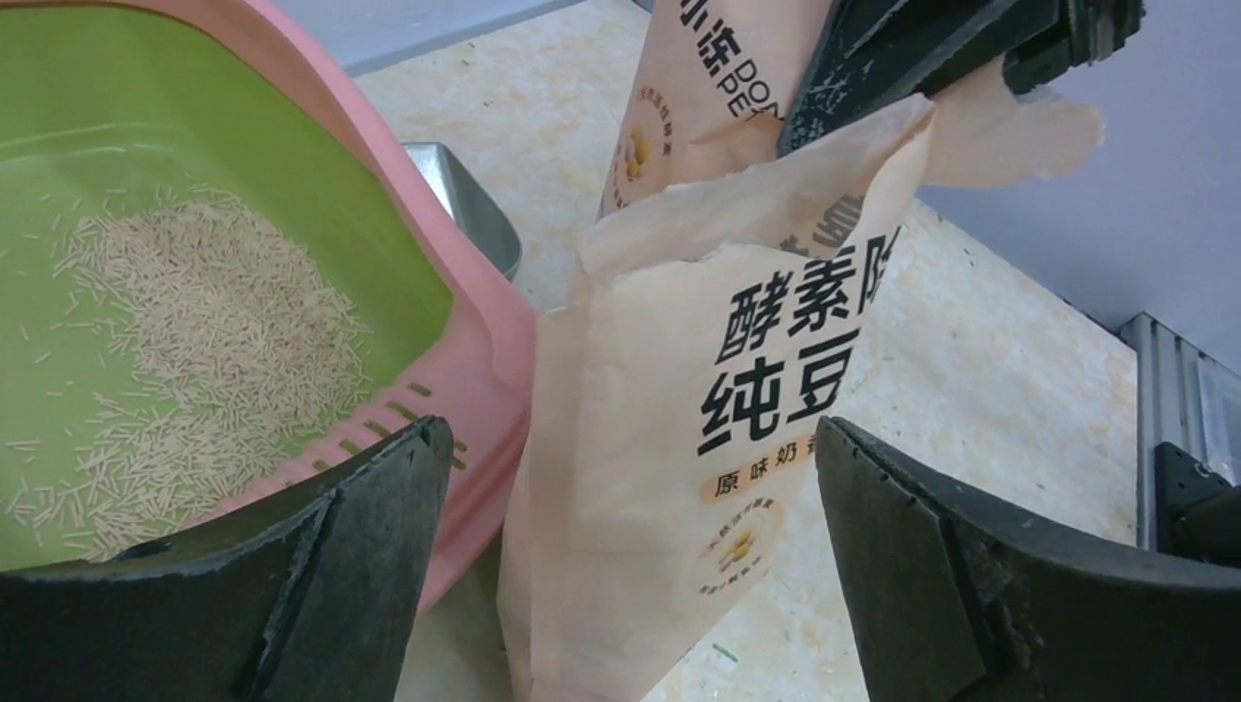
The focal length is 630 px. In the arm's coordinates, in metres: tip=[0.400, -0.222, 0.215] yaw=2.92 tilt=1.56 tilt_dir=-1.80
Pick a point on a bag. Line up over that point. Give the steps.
Bag: at (690, 439)
Spot straight below the gripper: (630, 433)
Error right in the picture ~ 0.016 m
Error up in the picture ~ 0.005 m
Picture right, in the arm's axes = (cos(yaw), sin(yaw)) = (cos(2.92), sin(2.92)) = (-0.976, 0.220)
Picture up, in the arm's axes = (-sin(yaw), cos(yaw)) = (-0.220, -0.976)
Move = error right * picture right + error up * picture up = 0.016 * (-0.976, 0.220) + 0.005 * (-0.220, -0.976) = (-0.017, -0.001) m
Target = tip + move = (0.400, -0.222) + (-0.017, -0.001) = (0.383, -0.223) m
Distance to move = sqrt((-0.017)**2 + (-0.001)**2) = 0.017 m
Lined up to begin with (within 0.02 m)? 0.017 < 0.02, so yes
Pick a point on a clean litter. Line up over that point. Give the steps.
Clean litter: at (221, 322)
Spot straight below the gripper: (630, 433)
Error right in the picture ~ -0.177 m
Error up in the picture ~ 0.140 m
Picture right, in the arm's axes = (cos(yaw), sin(yaw)) = (cos(2.92), sin(2.92)) = (-0.976, 0.220)
Picture up, in the arm's axes = (-sin(yaw), cos(yaw)) = (-0.220, -0.976)
Move = error right * picture right + error up * picture up = -0.177 * (-0.976, 0.220) + 0.140 * (-0.220, -0.976) = (0.142, -0.176) m
Target = tip + move = (0.400, -0.222) + (0.142, -0.176) = (0.542, -0.398) m
Distance to move = sqrt(0.142**2 + (-0.176)**2) = 0.226 m
Lined up to begin with (within 0.02 m)? 0.226 >= 0.02, so no
